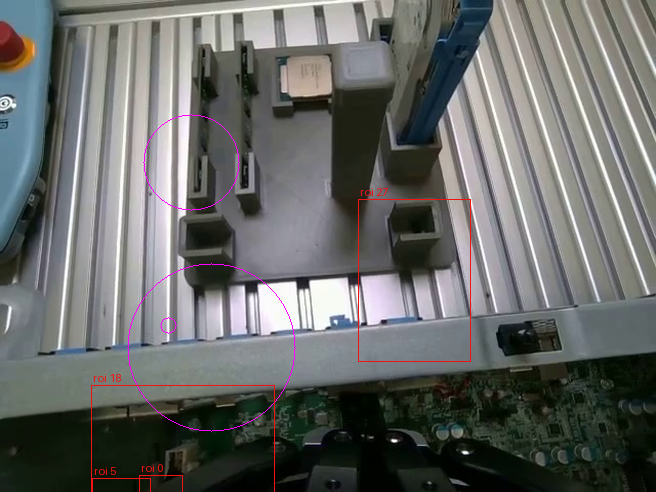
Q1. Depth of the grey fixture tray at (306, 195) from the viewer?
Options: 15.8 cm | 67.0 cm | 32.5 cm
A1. 32.5 cm

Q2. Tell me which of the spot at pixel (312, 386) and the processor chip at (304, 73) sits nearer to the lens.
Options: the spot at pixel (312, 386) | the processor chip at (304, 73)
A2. the spot at pixel (312, 386)

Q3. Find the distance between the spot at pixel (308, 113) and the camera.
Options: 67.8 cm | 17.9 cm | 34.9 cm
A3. 34.9 cm

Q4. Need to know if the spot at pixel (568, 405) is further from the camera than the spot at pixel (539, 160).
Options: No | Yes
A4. No

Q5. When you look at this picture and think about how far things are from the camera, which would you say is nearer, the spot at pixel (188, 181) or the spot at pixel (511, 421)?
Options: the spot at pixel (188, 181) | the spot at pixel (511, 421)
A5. the spot at pixel (511, 421)

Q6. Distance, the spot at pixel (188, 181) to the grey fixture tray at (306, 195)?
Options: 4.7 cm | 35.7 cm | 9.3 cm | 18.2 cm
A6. 9.3 cm

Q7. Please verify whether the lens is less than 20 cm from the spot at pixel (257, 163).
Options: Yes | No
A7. No

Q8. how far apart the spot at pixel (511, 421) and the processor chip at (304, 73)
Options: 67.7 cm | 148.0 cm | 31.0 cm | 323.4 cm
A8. 31.0 cm

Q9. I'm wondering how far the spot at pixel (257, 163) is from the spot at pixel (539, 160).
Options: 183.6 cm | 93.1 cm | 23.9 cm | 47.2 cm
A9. 23.9 cm

